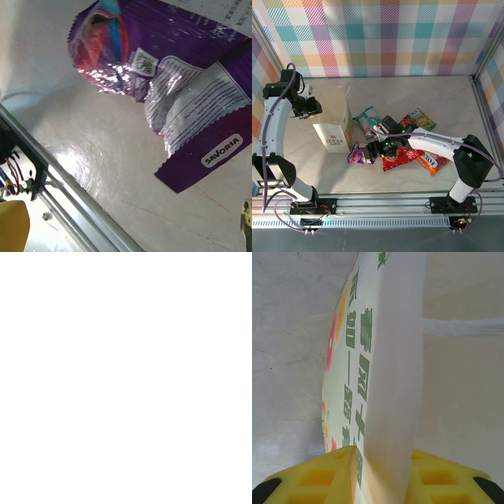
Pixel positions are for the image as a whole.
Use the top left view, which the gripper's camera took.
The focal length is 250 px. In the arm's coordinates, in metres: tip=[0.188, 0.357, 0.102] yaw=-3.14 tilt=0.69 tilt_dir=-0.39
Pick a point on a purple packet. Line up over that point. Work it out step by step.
Purple packet: pixel (197, 73)
Where the gripper would land: (186, 172)
Error right in the image: about 0.005 m
Error up in the image: about 0.049 m
Image right, in the arm's axes = (cos(yaw), sin(yaw)) = (cos(-3.14), sin(-3.14)) = (-1.000, -0.002)
Image up, in the arm's axes = (-sin(yaw), cos(yaw)) = (0.002, -1.000)
Move = error right * image right + error up * image up = 0.005 * (-1.000, -0.002) + 0.049 * (0.002, -1.000) = (-0.005, -0.049) m
New position = tip + move = (0.188, 0.357) + (-0.005, -0.049) = (0.183, 0.308) m
Distance to move = sqrt((-0.005)^2 + (-0.049)^2) = 0.049 m
Lined up to begin with (within 0.02 m)? 0.049 >= 0.02, so no
